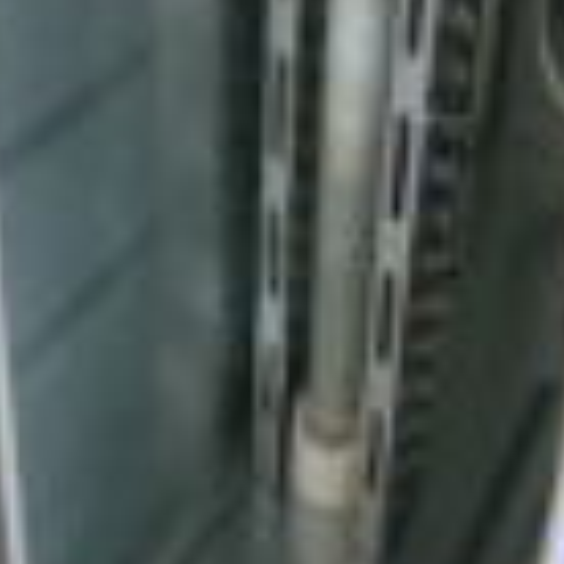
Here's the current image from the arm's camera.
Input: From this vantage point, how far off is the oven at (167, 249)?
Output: The oven at (167, 249) sits about 6.6 inches away.
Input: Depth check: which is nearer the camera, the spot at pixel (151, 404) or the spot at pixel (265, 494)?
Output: I'd say the spot at pixel (151, 404).
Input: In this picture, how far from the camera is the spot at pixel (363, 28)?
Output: 6.4 inches.
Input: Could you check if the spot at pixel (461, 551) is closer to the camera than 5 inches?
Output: No
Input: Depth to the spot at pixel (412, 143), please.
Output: The depth is 6.4 inches.
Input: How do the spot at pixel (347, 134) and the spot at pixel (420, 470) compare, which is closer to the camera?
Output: The spot at pixel (347, 134) is the nearer one.
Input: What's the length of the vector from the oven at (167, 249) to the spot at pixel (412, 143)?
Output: Roughly 1.7 inches in a straight line.
